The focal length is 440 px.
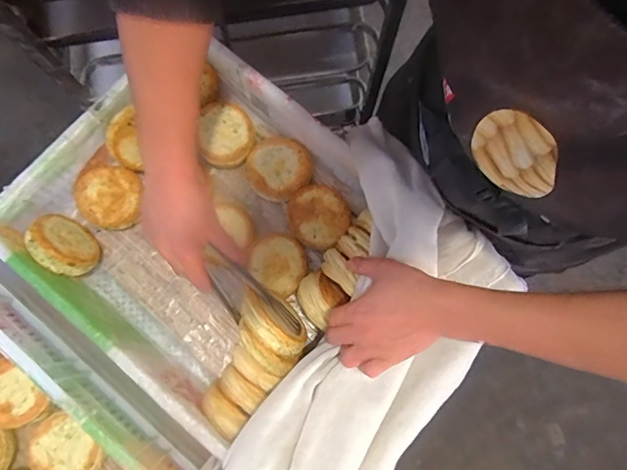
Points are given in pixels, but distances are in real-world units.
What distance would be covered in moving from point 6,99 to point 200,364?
58.18 inches

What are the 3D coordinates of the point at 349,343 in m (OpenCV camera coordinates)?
(0.043, 0.127, 0.519)

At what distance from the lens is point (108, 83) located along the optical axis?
0.891 m

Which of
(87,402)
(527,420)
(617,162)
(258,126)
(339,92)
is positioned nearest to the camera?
(617,162)

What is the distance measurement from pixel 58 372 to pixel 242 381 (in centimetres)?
24.3

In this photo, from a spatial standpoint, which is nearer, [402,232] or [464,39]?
[464,39]

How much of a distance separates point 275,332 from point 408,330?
0.157 meters

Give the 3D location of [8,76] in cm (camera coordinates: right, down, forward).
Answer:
(-108.2, -56.5, 157.2)

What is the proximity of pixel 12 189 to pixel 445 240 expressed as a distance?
1.876 feet

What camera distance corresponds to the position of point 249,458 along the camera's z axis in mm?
497

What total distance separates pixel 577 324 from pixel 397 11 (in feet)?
1.855

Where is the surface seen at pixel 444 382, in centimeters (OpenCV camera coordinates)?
(16.4, 18.5, 55.6)

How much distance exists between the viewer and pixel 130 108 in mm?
631

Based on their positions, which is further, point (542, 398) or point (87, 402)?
point (542, 398)

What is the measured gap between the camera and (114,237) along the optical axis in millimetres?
690

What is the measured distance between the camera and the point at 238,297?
2.277ft

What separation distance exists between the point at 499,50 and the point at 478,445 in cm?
142.3

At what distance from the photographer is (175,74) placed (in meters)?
0.435

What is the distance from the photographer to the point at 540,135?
0.332 meters

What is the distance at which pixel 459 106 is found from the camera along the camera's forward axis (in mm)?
389

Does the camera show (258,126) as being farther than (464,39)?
Yes

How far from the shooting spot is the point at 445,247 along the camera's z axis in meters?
0.569

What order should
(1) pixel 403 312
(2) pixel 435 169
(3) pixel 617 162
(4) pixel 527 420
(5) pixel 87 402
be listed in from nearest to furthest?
(3) pixel 617 162
(1) pixel 403 312
(2) pixel 435 169
(5) pixel 87 402
(4) pixel 527 420
